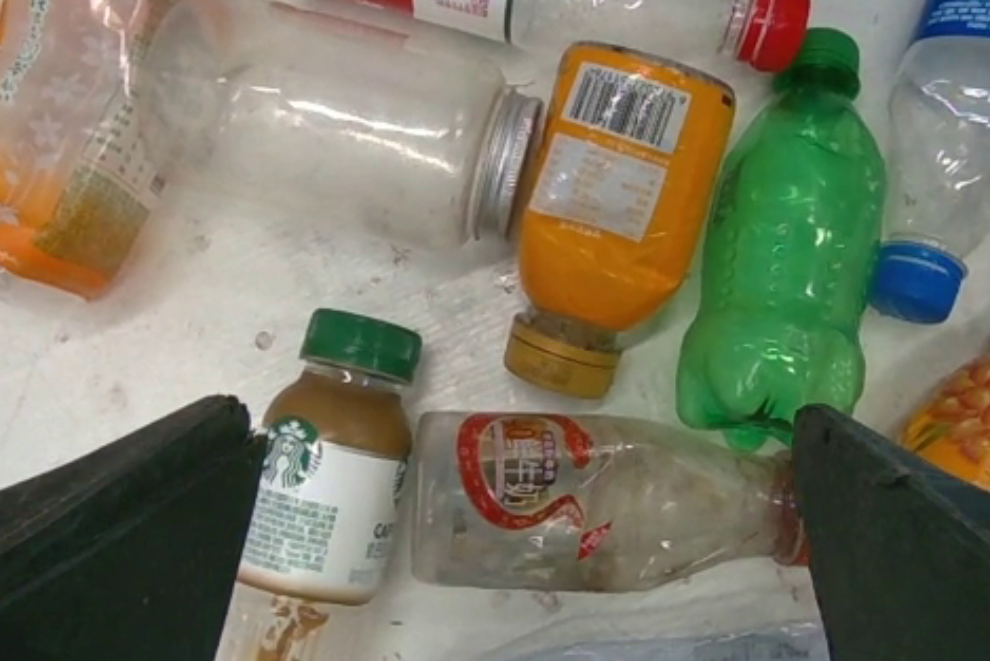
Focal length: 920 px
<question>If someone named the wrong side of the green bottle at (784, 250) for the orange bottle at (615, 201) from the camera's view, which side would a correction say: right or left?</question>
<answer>left</answer>
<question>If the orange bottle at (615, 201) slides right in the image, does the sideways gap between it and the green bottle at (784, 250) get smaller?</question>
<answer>yes</answer>
